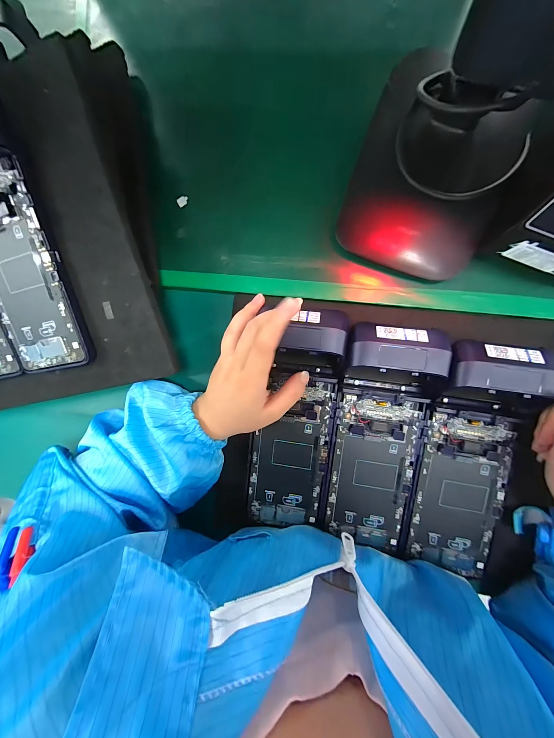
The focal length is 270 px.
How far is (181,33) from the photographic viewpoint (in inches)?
10.50

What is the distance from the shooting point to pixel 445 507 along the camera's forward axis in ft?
0.838

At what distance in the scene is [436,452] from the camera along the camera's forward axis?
25.1 cm

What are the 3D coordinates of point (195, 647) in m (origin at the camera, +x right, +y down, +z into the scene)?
(-0.043, 0.148, 0.143)

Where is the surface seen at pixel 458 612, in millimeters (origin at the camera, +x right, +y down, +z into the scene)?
(129, 173, 192)

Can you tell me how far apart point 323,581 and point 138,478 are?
0.184 m

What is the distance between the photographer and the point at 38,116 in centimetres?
20.1

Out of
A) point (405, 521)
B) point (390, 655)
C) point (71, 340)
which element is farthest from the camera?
point (405, 521)

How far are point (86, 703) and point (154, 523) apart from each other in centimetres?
13.4

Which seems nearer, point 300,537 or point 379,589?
point 379,589

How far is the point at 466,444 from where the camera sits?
0.242m

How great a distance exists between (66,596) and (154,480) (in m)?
0.086

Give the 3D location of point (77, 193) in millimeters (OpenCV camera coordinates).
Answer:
(-155, -136, 209)

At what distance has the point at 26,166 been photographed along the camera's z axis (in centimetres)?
20.6

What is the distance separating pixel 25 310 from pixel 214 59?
0.304 m

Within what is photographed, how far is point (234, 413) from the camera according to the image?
22.8 centimetres

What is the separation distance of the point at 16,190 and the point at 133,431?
0.209m

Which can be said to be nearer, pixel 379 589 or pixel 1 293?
pixel 379 589

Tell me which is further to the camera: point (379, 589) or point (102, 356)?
point (102, 356)

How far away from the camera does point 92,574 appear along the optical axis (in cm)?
18.1

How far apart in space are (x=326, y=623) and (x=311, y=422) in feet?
0.481

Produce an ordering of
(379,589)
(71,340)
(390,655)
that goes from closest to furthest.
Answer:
(390,655) < (379,589) < (71,340)

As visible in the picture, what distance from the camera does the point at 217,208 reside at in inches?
10.62
